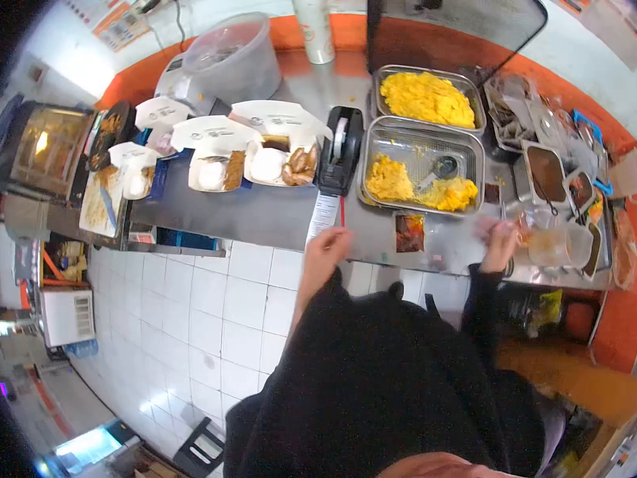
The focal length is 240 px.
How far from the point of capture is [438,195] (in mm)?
523

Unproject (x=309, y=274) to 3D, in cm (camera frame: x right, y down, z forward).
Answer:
(-1.5, 5.6, 38.2)

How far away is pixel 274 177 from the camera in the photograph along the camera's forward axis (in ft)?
1.972

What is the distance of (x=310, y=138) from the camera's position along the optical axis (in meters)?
0.604

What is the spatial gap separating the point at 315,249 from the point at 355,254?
22.5 centimetres

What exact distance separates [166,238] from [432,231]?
1163 millimetres

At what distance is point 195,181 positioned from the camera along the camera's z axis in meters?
0.610

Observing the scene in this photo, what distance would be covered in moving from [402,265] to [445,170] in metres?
0.262

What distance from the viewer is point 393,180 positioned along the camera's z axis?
0.550m

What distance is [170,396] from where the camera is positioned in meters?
1.595

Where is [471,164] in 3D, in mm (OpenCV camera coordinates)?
(384, -194, 511)

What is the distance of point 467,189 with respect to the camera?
1.624 ft

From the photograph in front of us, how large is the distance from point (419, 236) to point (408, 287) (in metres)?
0.905

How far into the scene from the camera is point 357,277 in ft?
4.531

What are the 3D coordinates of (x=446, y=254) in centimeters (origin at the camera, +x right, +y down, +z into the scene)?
(31.1, 3.9, 53.6)

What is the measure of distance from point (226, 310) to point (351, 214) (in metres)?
1.314

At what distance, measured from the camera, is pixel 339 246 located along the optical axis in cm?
38.5
